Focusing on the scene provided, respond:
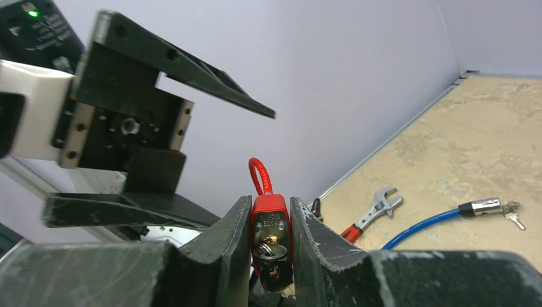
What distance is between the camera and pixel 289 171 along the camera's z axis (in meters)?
0.782

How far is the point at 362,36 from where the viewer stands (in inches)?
28.11

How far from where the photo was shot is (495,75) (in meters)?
0.715

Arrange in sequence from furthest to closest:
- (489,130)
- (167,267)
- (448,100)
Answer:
1. (448,100)
2. (489,130)
3. (167,267)

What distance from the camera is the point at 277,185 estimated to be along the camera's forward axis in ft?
2.578

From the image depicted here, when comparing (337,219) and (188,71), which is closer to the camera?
(188,71)

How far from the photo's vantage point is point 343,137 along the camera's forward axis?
79.5 cm

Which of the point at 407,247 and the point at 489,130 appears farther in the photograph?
the point at 489,130

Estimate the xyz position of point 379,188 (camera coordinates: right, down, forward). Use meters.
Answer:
(0.249, 0.076, 0.665)

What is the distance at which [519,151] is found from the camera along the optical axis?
1.718 feet

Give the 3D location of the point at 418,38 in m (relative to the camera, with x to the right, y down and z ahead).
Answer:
(0.396, -0.328, 0.762)

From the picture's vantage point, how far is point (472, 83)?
745mm

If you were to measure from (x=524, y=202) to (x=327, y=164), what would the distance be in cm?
44.4

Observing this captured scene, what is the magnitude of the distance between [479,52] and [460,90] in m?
0.108

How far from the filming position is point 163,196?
0.774 ft

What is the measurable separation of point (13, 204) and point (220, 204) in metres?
0.542

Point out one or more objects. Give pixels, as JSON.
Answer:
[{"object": "cable lock", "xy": [271, 219]}, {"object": "ring", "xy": [266, 247]}]

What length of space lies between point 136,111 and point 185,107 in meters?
0.047
